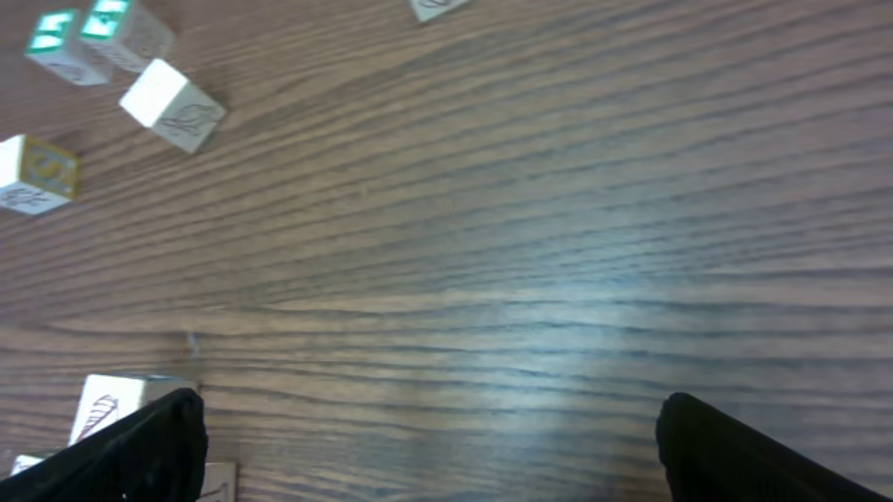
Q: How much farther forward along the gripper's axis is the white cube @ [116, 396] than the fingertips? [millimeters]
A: Roughly 65 millimeters ahead of the tips.
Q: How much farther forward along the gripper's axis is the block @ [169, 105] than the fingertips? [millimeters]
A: Roughly 156 millimeters ahead of the tips.
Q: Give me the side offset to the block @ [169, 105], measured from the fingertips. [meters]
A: About 0.134 meters left.
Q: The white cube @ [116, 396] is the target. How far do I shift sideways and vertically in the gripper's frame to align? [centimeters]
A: Move 13.0 centimeters left and 5.6 centimeters down.
